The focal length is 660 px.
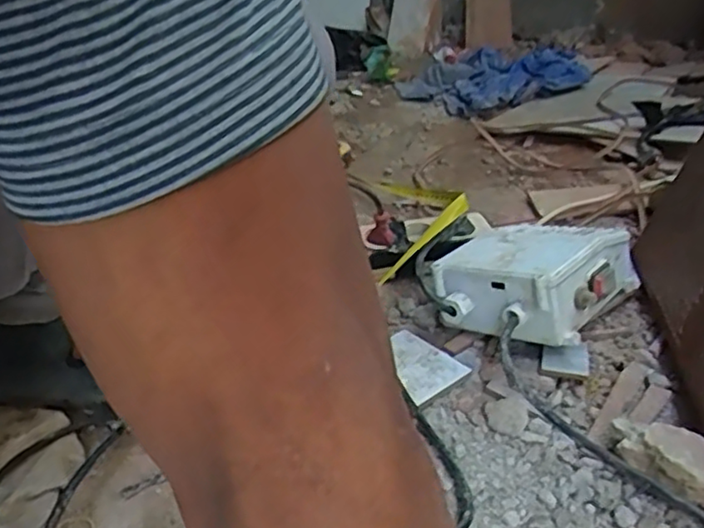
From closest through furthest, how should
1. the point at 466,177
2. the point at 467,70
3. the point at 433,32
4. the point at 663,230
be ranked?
1. the point at 663,230
2. the point at 466,177
3. the point at 467,70
4. the point at 433,32

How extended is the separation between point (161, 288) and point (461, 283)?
500 millimetres

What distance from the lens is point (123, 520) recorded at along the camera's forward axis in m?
0.482

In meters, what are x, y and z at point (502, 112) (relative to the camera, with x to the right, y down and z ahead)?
(0.275, -0.278, 1.206)

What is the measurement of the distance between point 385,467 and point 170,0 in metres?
0.109

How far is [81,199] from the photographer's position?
137 mm

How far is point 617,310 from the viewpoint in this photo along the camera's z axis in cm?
65.8

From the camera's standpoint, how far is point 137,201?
0.136 meters

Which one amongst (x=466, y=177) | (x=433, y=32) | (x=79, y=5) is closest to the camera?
(x=79, y=5)

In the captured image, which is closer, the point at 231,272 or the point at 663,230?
the point at 231,272

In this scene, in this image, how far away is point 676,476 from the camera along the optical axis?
1.442 feet

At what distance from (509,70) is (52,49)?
128.9 cm

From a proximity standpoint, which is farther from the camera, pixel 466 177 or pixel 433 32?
pixel 433 32

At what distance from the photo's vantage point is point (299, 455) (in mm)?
139

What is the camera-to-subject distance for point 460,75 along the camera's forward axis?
1.338 metres

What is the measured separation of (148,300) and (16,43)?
57 millimetres

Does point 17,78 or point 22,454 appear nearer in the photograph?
point 17,78

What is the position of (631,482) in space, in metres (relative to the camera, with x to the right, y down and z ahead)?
(0.197, 0.154, 0.464)

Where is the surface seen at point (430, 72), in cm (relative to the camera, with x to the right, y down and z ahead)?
(17.1, -41.6, 143.3)

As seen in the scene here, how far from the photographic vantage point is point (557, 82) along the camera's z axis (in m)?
1.222

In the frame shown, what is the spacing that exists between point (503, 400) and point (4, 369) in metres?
0.412

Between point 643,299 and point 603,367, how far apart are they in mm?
120

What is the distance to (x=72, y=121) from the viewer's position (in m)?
0.133
